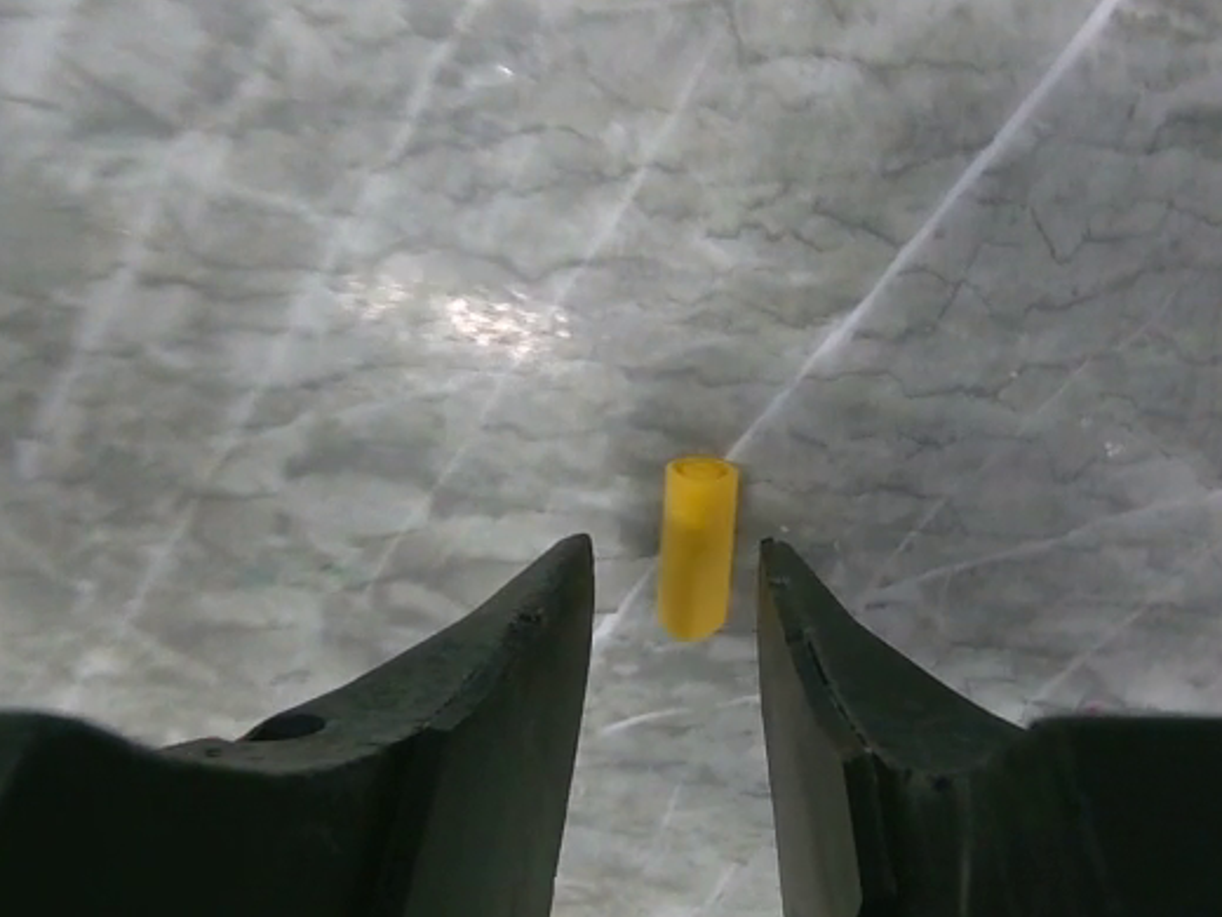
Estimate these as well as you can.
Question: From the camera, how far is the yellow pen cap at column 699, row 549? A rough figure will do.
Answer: 16cm, roughly.

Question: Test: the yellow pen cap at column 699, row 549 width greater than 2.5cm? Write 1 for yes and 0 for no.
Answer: 0

